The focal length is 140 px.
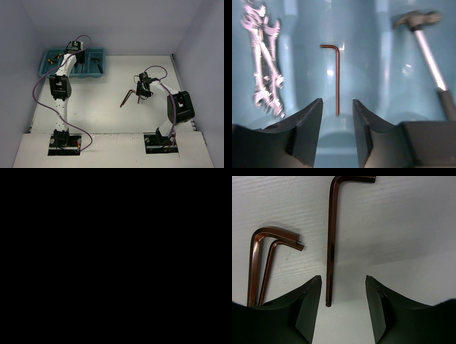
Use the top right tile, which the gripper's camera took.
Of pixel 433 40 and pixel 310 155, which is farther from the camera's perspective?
pixel 433 40

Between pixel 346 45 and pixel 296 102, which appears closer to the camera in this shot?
pixel 346 45

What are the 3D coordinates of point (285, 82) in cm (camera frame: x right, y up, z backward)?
(-9.8, 0.6, -23.4)

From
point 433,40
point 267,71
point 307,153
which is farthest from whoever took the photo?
point 267,71

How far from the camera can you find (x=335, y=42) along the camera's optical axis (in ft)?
0.712

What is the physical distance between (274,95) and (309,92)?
0.063 metres

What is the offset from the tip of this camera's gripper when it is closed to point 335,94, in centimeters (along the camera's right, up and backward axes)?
(-0.6, 0.4, -8.4)

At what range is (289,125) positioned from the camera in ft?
0.254

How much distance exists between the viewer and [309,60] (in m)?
0.223

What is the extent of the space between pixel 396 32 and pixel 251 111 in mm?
280

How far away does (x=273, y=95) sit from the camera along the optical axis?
237 mm

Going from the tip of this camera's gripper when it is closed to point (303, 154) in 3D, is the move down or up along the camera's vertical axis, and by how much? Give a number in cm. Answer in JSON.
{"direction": "down", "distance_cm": 2.3}

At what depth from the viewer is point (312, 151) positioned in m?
0.101

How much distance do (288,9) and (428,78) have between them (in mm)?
247

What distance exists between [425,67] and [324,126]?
0.198m

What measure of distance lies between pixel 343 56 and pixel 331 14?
0.066m

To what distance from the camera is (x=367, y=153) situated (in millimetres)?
63

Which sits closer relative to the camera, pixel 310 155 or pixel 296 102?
pixel 310 155

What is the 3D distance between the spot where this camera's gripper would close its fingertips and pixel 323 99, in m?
0.091

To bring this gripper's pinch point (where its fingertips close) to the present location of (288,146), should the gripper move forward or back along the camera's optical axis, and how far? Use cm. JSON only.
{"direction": "back", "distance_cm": 9.1}

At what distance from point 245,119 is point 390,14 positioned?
0.299 meters

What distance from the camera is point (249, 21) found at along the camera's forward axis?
0.704ft

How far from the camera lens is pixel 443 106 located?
172mm

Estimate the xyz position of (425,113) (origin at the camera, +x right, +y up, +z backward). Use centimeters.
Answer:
(14.2, -4.7, -23.3)

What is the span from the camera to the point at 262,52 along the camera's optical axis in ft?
0.725

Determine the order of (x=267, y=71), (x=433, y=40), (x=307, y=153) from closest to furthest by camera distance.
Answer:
(x=307, y=153), (x=433, y=40), (x=267, y=71)

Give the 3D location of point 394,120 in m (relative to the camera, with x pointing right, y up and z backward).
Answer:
(0.092, -0.061, -0.241)
